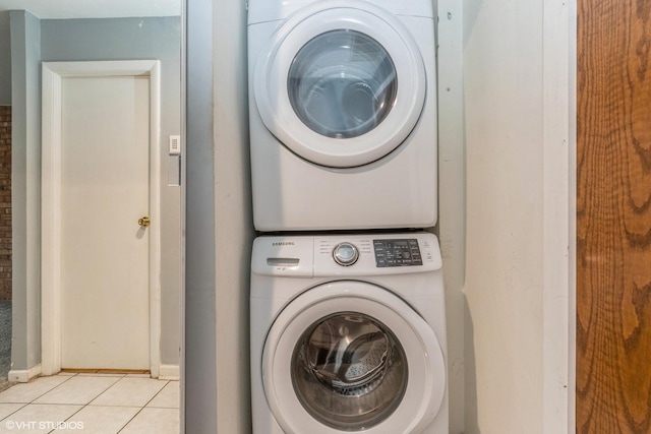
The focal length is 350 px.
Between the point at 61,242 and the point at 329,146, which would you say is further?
the point at 61,242

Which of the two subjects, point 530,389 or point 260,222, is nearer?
point 530,389

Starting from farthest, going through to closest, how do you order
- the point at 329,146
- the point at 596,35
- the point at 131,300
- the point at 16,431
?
the point at 131,300
the point at 16,431
the point at 329,146
the point at 596,35

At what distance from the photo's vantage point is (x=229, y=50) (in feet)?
3.43

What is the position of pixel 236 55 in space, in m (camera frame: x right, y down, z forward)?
(-0.29, -0.53, 1.12)

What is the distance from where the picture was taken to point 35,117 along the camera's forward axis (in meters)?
1.97

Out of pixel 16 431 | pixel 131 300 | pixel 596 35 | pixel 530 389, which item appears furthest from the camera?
pixel 131 300

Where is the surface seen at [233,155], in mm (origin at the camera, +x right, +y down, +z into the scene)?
(-283, -191, 1062)

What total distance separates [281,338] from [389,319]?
1.05ft

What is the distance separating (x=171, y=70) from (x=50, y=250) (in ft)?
4.09

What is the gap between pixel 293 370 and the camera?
3.42ft

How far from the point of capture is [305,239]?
3.60 ft

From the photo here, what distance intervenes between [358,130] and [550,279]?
69 cm

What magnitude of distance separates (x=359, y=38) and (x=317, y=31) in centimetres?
14

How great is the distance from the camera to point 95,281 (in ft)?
6.59

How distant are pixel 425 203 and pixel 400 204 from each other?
9 cm

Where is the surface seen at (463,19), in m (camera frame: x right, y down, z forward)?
(0.52, -0.74, 1.30)

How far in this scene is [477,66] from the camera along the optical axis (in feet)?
3.82

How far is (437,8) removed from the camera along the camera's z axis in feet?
4.37

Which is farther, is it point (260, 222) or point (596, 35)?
point (260, 222)

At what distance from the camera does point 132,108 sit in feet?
6.52

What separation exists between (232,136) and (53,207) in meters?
1.59

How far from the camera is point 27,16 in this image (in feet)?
6.56
